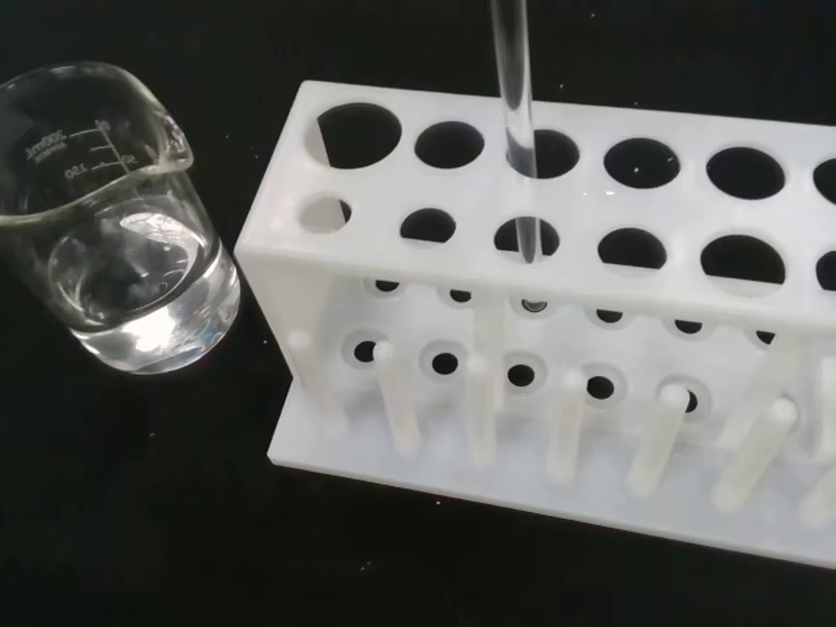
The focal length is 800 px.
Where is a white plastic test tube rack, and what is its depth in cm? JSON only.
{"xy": [550, 338], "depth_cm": 29.6}
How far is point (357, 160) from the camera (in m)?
0.349
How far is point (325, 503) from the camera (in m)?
0.276
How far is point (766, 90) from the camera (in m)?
0.360
